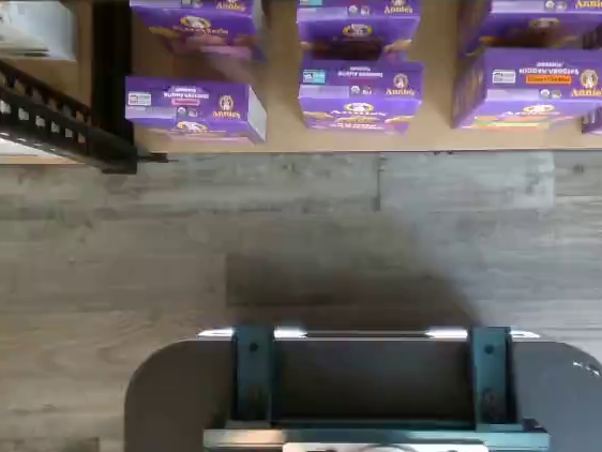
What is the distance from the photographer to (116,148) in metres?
0.891

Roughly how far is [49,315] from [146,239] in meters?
0.192

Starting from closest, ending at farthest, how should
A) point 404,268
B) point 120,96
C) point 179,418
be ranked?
point 179,418 → point 120,96 → point 404,268

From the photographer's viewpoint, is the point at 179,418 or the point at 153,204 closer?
the point at 179,418

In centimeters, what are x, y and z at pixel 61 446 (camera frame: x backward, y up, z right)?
(-102.2, -34.4, -37.3)

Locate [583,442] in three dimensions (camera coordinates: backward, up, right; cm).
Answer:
(-65.2, -22.2, 29.0)

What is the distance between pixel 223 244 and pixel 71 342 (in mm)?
283

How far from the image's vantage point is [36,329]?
102.7 centimetres

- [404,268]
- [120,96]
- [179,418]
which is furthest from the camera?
[404,268]

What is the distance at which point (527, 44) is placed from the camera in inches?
32.10

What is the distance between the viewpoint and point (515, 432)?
1.933ft

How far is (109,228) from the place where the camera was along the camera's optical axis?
1.020 metres

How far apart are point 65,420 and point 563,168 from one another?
85.9cm

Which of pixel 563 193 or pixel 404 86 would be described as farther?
pixel 563 193

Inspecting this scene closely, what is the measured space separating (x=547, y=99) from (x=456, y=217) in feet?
0.988

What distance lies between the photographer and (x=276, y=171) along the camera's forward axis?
1.001 metres

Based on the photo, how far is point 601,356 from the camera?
3.152 feet

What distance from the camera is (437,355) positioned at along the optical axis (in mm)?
658

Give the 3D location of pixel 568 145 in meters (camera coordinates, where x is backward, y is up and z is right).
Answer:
(-0.905, 0.114, 0.377)

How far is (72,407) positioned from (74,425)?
0.094 feet

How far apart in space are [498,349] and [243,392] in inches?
10.08

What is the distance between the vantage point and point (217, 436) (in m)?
0.610

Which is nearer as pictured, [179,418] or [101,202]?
[179,418]
